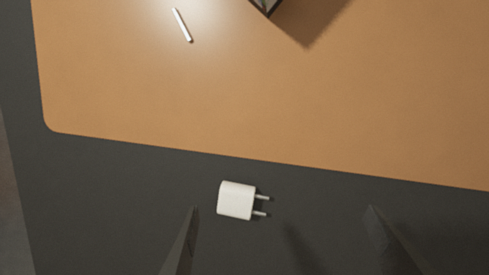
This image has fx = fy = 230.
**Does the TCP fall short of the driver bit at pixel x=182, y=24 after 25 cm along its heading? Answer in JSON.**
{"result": false}

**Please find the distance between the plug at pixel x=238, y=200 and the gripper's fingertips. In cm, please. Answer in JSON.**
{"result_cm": 10.3}

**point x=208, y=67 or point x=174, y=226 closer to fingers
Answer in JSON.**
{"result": "point x=208, y=67"}

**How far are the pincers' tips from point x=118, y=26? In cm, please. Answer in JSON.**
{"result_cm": 23.2}

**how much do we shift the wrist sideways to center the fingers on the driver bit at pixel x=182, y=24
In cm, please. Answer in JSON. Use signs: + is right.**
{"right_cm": -8.0}

